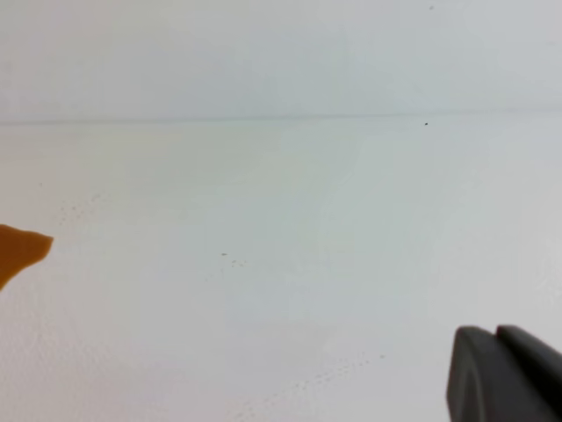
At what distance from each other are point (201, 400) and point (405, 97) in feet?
1.329

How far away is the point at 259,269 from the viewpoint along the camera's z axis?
14.60 inches

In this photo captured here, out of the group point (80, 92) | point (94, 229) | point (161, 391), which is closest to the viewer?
point (161, 391)

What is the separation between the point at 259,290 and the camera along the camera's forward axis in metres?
0.355

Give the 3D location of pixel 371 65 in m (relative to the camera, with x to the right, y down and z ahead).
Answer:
(0.101, -0.163, 0.543)

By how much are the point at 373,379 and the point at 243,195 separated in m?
0.192

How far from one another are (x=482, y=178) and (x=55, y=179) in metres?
0.366

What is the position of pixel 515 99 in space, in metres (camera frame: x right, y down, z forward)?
(0.266, -0.138, 0.587)

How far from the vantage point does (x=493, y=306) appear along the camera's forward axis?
1.173 feet

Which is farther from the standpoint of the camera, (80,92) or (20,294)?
(80,92)

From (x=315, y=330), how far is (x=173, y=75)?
32.1cm

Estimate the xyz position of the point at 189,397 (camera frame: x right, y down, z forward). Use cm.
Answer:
(-4.4, 9.2, 28.8)

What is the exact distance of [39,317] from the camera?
0.324 metres

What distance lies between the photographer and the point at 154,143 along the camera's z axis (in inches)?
19.46

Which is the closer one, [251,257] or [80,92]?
[251,257]

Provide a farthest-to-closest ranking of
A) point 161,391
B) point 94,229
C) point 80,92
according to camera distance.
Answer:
point 80,92 → point 94,229 → point 161,391

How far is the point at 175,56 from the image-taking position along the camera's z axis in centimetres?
52.3

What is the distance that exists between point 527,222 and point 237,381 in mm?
275

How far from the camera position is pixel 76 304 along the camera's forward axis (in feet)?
1.096

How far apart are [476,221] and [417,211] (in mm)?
46

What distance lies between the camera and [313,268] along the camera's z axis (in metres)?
0.375

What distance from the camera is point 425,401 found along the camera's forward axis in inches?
11.71

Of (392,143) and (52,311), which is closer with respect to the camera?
(52,311)
